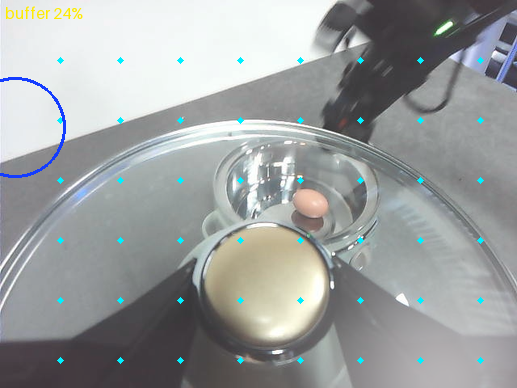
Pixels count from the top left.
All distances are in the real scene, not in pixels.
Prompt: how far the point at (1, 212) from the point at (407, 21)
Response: 71.4 centimetres.

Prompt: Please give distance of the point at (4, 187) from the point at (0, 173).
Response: 5.0 centimetres.

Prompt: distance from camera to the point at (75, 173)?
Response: 73.1 centimetres.

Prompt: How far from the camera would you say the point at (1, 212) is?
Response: 66.3 centimetres.

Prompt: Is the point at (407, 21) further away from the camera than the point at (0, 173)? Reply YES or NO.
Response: NO.

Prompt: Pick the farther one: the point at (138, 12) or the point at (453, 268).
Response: The point at (138, 12).

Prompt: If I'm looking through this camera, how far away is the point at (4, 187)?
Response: 70.8 centimetres.

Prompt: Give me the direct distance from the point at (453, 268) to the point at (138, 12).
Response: 72.4 centimetres.

